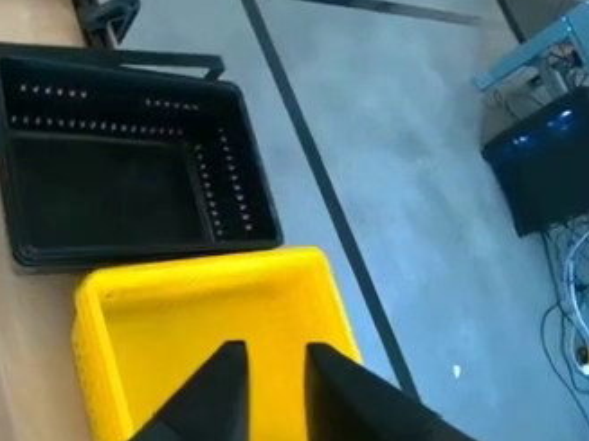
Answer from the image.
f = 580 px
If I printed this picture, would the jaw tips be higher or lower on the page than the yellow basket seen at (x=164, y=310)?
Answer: Lower
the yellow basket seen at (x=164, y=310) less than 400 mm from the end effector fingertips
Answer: Yes
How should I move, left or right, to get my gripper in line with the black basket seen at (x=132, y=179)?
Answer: Left
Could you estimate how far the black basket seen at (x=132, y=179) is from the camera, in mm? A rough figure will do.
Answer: 378 mm
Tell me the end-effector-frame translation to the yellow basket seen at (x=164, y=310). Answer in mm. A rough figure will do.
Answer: Left: 40 mm, down: 76 mm, forward: 201 mm
